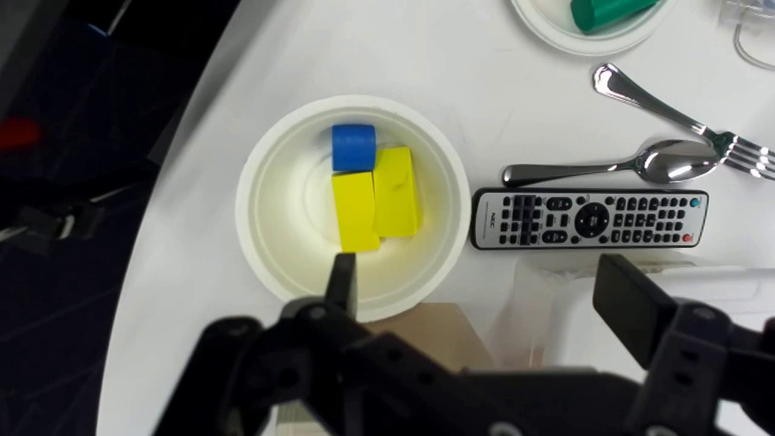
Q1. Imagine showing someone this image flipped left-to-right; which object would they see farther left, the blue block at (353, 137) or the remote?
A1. The remote.

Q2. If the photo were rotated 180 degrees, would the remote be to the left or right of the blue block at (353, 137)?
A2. Left.

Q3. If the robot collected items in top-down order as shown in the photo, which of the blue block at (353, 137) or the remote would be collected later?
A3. The remote.

